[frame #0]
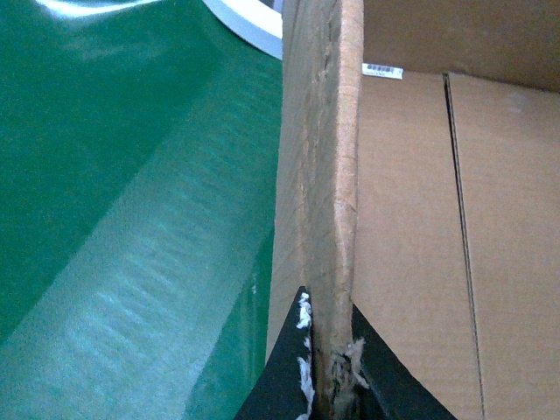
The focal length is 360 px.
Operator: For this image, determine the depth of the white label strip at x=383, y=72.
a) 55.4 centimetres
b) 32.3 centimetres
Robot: b
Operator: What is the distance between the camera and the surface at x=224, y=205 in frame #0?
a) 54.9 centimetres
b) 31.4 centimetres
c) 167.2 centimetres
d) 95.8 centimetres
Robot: b
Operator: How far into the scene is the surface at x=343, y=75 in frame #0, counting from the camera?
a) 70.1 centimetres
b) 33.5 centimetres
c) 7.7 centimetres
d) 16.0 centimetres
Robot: c
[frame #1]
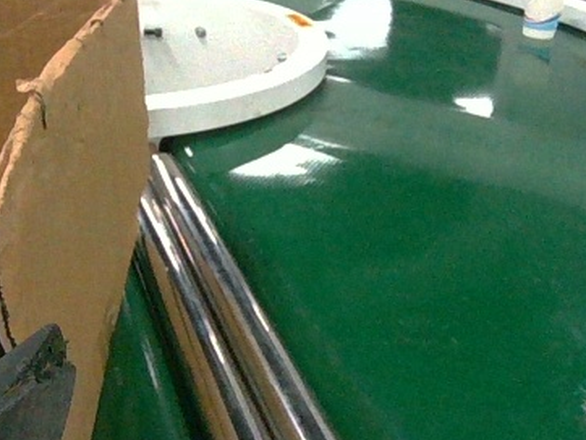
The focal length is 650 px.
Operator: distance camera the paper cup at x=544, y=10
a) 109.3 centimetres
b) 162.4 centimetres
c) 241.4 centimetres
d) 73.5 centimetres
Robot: a
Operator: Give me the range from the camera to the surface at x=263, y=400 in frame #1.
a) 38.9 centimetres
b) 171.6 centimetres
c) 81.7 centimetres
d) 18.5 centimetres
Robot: a
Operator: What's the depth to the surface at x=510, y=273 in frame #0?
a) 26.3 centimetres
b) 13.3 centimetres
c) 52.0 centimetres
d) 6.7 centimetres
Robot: a
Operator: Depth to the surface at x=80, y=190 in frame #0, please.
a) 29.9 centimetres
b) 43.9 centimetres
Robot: a
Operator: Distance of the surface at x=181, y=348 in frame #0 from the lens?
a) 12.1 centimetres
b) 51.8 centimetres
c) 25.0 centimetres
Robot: c
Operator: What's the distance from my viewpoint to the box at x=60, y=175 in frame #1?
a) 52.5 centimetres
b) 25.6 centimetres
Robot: b
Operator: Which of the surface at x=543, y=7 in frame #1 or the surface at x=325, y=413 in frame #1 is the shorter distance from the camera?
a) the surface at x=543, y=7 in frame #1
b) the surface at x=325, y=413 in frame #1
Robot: b
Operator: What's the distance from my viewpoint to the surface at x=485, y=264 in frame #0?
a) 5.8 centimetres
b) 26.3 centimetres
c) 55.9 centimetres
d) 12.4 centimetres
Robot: b
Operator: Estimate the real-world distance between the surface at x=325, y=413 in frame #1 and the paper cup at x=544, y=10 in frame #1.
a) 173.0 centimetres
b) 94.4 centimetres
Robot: b
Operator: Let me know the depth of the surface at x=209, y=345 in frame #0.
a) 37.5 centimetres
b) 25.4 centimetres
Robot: b
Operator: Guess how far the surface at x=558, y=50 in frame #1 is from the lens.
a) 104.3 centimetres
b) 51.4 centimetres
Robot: a
